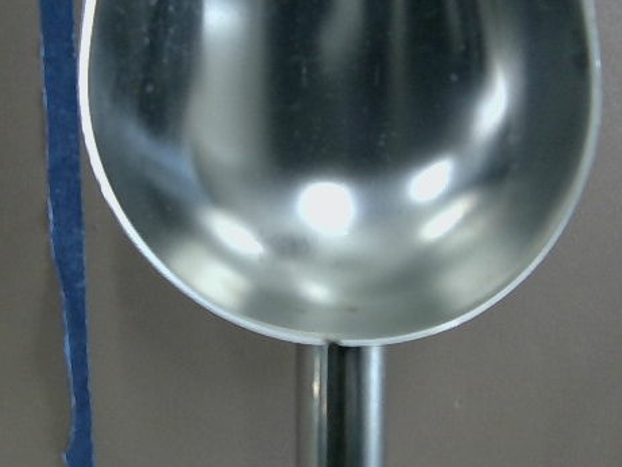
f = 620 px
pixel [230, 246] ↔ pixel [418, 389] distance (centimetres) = 10.6
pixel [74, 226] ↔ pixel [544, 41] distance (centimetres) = 13.8
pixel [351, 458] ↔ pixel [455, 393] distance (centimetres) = 10.7
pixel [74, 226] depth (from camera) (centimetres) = 18.6
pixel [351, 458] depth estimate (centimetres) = 11.2
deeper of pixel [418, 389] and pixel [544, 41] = pixel [418, 389]
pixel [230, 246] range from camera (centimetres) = 13.0
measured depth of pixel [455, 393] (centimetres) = 21.0
